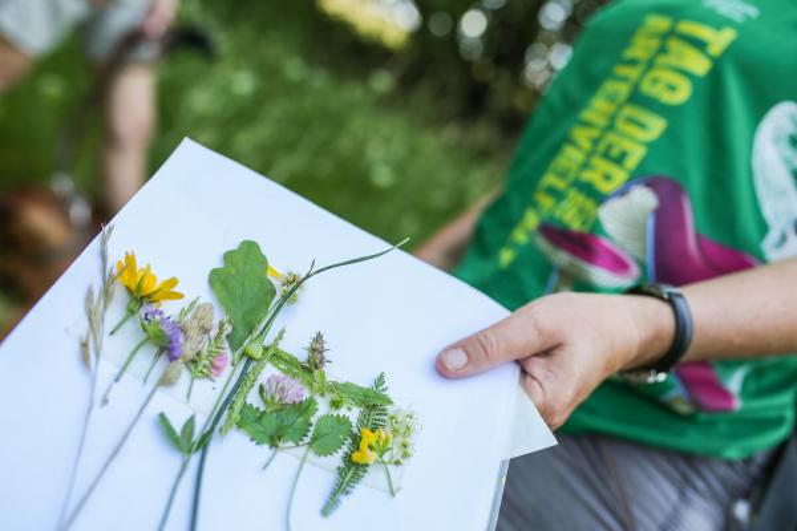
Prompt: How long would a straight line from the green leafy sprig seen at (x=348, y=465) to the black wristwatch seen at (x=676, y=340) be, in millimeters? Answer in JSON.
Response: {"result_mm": 238}

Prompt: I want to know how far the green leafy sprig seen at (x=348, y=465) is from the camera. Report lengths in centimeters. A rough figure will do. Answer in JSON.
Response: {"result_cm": 56}

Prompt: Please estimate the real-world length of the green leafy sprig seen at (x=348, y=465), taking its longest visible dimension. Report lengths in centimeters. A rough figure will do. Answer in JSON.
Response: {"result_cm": 8}

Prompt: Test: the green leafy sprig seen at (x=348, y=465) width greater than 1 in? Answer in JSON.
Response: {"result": false}

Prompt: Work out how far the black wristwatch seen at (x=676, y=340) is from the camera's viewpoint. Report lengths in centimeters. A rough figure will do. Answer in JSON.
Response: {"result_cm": 67}

